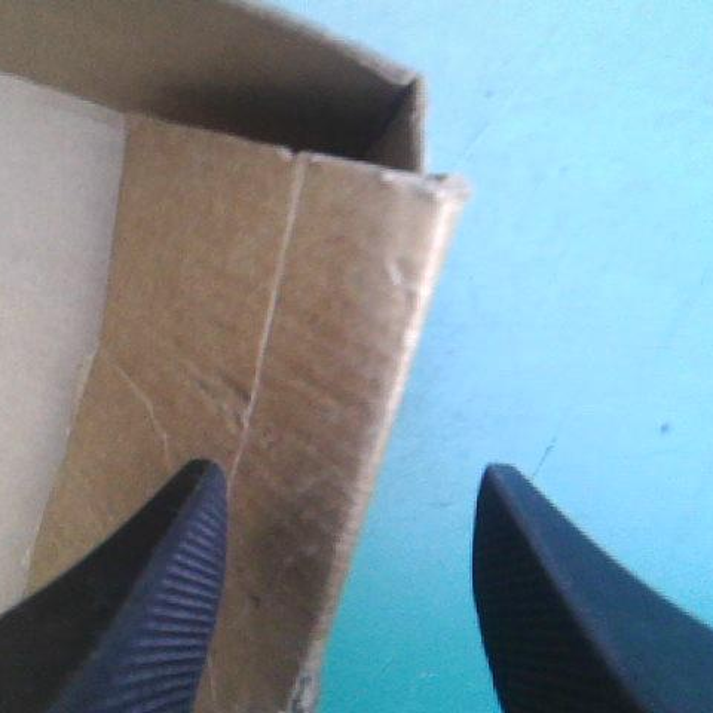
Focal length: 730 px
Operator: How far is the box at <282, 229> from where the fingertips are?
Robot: 50 millimeters
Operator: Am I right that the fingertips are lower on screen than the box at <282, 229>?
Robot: yes
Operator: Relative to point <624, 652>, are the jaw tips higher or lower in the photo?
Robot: higher
